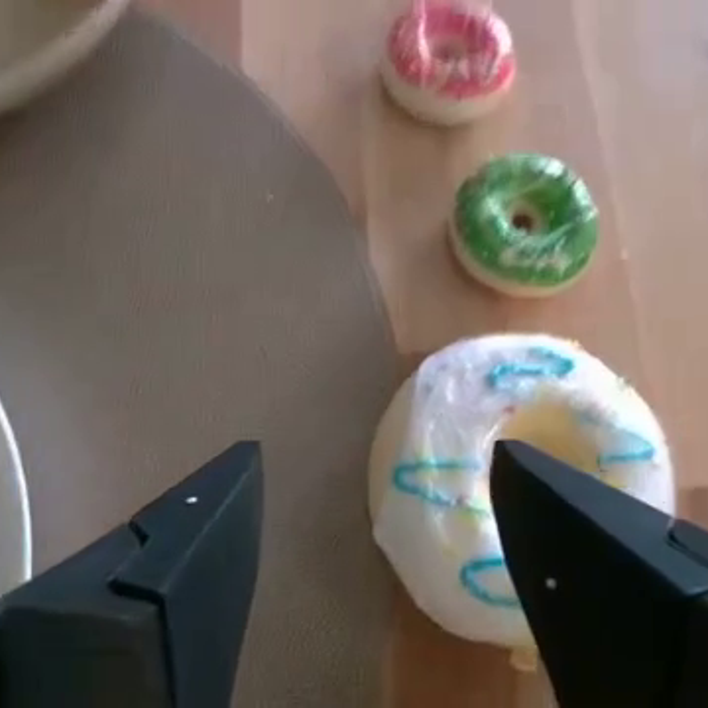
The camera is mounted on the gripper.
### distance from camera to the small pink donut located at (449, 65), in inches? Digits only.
8.5

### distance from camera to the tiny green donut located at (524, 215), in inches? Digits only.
7.9

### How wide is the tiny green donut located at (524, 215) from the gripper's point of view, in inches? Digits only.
1.8

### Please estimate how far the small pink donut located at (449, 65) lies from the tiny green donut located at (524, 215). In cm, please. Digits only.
6.0

